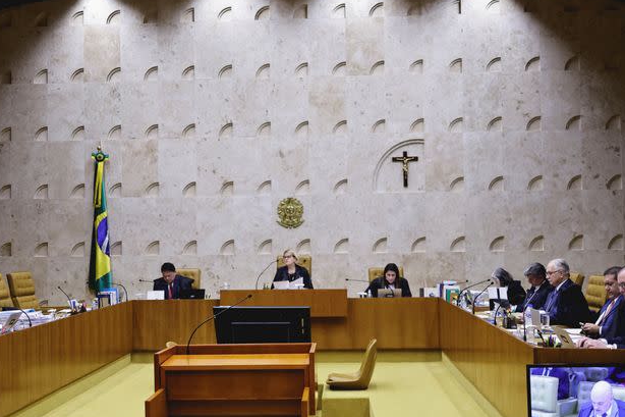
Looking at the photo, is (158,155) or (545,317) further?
(158,155)

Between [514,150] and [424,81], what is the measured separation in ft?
5.06

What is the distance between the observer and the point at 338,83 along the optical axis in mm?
10893

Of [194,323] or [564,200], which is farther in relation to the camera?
[564,200]

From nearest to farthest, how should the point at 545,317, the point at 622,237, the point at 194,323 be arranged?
the point at 545,317
the point at 194,323
the point at 622,237

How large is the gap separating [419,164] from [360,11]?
228 centimetres

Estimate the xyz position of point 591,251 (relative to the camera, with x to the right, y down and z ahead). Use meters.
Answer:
(3.74, 0.57, 10.68)

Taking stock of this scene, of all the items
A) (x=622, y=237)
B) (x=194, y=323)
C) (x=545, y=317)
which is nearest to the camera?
(x=545, y=317)

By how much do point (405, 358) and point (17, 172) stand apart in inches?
239

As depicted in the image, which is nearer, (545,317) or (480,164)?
(545,317)

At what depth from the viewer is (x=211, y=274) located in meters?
10.8

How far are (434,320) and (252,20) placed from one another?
5.01 m

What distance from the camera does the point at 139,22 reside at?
36.2 ft

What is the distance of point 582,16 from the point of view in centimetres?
1092

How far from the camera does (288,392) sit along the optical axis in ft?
14.2

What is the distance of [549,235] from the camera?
1072cm

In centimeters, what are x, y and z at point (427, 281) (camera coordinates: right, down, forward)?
(155, 100, 1073)

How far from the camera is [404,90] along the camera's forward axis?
10877 mm

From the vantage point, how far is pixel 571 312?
261 inches

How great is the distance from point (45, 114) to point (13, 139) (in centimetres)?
57

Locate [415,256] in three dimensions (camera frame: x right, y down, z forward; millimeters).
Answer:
(1403, 651, 10734)

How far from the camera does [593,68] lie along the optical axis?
35.7ft

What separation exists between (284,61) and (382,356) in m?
4.49
